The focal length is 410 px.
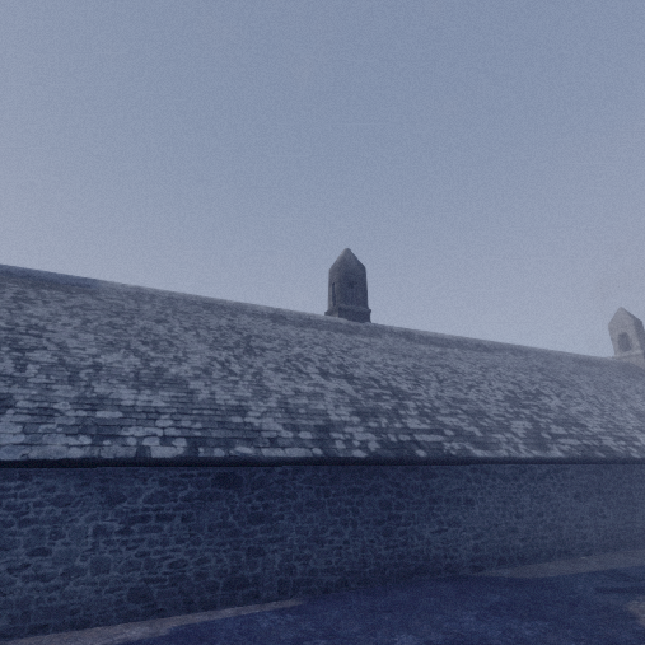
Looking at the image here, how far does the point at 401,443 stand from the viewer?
11.7 m

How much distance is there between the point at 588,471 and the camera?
14546 millimetres

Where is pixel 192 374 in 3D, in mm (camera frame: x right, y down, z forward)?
(-3703, 1486, 11422)

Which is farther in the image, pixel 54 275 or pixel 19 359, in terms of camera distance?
pixel 54 275

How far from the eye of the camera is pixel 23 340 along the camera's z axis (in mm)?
10357

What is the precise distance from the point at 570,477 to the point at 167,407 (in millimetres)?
13077

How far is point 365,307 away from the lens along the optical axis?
67.1 ft

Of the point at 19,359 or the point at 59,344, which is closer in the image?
the point at 19,359

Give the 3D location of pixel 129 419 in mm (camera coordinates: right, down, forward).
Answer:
(-4410, 2202, 9121)

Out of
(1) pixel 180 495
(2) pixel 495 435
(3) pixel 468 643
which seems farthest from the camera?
(2) pixel 495 435

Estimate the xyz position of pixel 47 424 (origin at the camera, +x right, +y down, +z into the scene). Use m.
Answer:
(-5.70, 2.11, 8.25)

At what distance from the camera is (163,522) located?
8294mm

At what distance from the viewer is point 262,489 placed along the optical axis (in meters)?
9.38

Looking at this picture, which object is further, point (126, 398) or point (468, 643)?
point (126, 398)

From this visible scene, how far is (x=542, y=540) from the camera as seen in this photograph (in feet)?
41.8

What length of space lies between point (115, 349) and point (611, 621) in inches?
503

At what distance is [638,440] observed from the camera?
56.5ft

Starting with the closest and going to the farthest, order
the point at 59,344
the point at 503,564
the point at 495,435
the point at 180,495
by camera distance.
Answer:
the point at 180,495
the point at 59,344
the point at 503,564
the point at 495,435

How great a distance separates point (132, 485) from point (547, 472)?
12451 mm

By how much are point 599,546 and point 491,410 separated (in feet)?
16.6

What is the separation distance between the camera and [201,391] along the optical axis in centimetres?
1089

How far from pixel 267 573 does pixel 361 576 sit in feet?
7.83

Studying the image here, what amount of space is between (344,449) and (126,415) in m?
5.35
